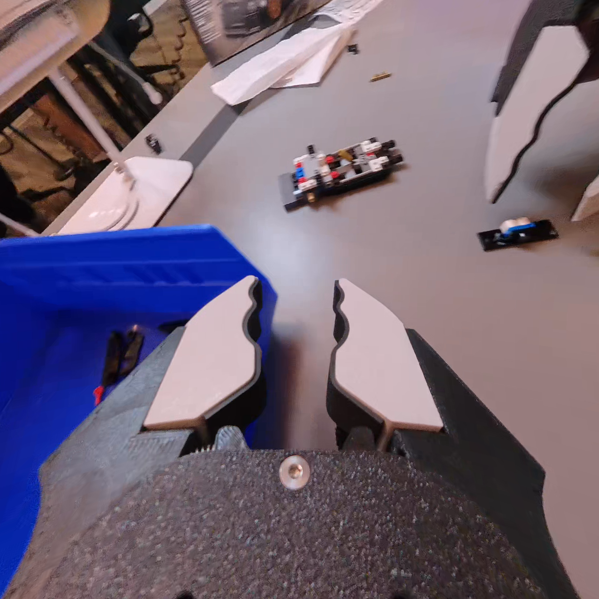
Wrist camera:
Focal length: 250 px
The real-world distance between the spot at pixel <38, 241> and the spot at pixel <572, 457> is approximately 364 millimeters.
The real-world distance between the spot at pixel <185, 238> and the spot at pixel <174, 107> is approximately 460 millimeters.
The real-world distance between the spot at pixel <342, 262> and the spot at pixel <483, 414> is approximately 174 millimeters.
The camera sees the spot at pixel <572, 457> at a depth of 137 millimeters.
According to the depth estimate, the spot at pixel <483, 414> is 64 millimeters from the camera.
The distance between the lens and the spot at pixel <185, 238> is 148 millimeters.
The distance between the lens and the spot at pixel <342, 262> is 227 millimeters.
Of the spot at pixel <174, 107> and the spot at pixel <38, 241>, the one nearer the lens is the spot at pixel <38, 241>.
